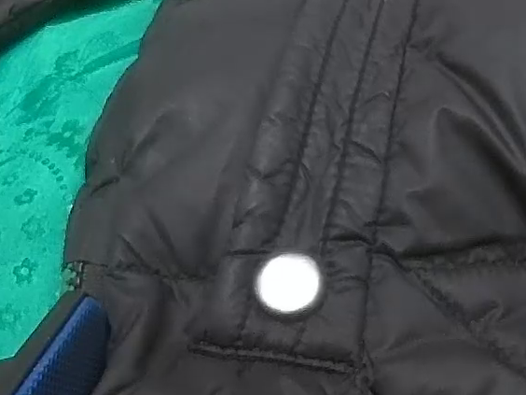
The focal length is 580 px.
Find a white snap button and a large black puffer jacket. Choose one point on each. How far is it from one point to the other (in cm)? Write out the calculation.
White snap button: pixel (287, 284), depth ≈ 10.7 cm
Large black puffer jacket: pixel (495, 96), depth ≈ 12.2 cm
Difference in the image plane ≈ 5.7 cm
Depth difference = 12.2 − 10.7 = 1.5 cm
Total distance = √(difference in the image plane² + depth difference²) = √(5.7² + 1.5²) = 5.9 cm
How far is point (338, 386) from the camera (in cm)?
9.6
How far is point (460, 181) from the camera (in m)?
0.12
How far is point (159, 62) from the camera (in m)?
0.16
